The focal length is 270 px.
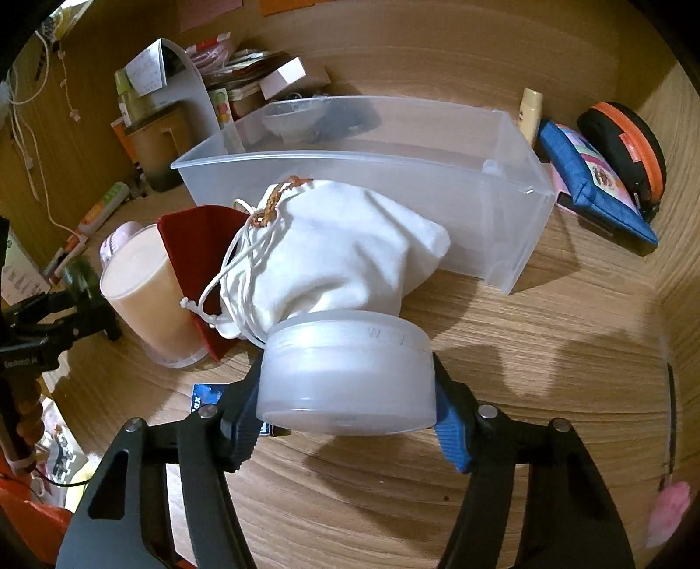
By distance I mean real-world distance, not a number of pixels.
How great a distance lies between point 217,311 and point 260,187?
0.090 metres

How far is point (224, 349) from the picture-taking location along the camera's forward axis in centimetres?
13.9

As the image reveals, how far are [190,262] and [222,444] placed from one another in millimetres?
88

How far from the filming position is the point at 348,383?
0.071 m

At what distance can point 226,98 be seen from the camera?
0.870ft

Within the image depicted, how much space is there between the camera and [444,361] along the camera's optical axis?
0.439ft

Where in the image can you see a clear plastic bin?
[481,187]

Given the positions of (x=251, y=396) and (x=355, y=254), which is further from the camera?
(x=355, y=254)

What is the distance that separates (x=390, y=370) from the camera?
73mm

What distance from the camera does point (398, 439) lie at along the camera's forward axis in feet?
0.366

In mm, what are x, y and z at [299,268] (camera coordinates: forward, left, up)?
(105, 18, 9)

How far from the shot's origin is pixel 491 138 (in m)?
0.211

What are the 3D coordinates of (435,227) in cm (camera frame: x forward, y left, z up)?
(13.5, -4.7, 3.4)

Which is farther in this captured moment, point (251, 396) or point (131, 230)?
point (131, 230)

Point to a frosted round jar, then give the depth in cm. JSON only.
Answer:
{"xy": [345, 372], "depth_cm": 7.3}

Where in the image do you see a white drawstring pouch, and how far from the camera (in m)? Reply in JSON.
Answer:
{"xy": [332, 254], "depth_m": 0.107}

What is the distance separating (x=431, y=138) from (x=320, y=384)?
0.266 metres

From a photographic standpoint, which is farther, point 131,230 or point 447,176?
point 131,230

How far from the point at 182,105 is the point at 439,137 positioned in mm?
339

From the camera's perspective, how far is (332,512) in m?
0.092
